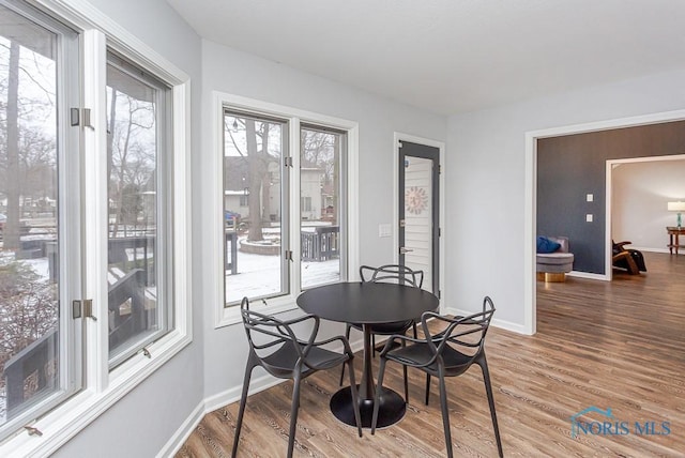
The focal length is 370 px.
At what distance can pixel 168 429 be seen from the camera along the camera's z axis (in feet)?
6.58

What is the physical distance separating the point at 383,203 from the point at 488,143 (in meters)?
1.50

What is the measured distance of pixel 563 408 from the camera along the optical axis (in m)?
2.48

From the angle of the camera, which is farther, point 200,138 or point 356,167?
point 356,167

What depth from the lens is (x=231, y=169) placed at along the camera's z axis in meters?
2.61

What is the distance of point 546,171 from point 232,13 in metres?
7.20

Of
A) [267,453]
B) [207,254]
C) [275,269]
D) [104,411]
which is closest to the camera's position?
[104,411]

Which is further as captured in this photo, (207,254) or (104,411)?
(207,254)

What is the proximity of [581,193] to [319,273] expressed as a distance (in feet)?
20.3

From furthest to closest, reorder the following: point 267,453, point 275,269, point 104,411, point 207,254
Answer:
point 275,269 > point 207,254 > point 267,453 > point 104,411

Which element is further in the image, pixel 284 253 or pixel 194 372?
pixel 284 253

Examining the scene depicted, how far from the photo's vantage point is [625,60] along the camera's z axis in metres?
2.78

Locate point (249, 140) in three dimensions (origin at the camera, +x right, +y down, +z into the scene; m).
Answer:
(-0.67, -0.64, 2.70)

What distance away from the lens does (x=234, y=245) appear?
8.76 feet

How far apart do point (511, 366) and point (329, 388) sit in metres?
1.57

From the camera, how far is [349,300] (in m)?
2.50

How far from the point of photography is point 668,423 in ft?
7.53

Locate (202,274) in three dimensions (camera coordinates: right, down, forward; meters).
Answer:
(-0.92, 0.30, 2.43)

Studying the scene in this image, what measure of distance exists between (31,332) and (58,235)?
358 mm

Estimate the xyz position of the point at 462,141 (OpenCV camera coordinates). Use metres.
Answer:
(1.42, -1.03, 4.38)

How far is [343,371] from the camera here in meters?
2.80

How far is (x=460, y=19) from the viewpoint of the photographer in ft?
7.16

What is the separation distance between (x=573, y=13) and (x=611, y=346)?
3037mm
